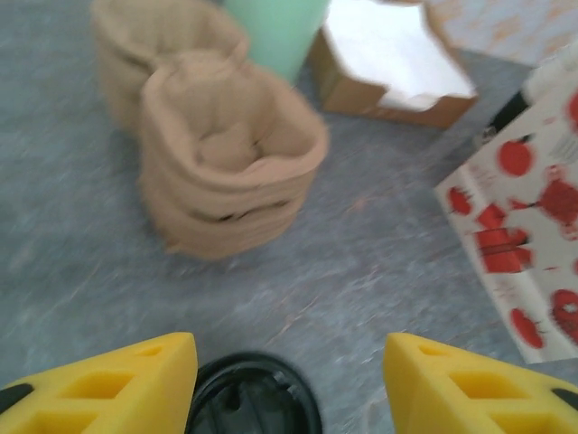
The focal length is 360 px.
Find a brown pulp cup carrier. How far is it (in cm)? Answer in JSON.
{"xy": [233, 140], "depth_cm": 26.8}
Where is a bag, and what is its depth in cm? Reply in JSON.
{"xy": [510, 199], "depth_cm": 34.7}
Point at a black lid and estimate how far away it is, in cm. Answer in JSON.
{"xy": [247, 392], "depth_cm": 22.0}
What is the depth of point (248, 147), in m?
0.268
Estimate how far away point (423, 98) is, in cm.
44.5
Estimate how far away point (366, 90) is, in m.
0.413
